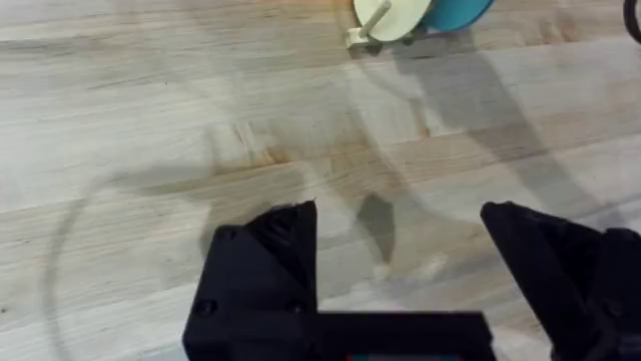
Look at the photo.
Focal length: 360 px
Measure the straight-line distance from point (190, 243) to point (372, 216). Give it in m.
Approximately 0.181m
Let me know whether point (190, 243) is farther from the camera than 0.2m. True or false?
True
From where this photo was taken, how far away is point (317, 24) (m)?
Approximately 0.376m
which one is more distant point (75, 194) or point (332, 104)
Point (332, 104)
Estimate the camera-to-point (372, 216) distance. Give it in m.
Approximately 0.382m
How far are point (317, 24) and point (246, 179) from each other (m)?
Approximately 0.177m
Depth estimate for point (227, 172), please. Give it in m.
Approximately 0.342m
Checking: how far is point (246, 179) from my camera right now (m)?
Approximately 0.346m
